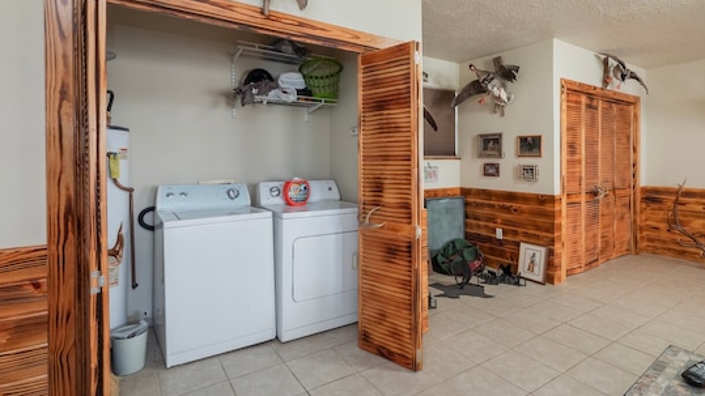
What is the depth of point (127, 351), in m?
2.21
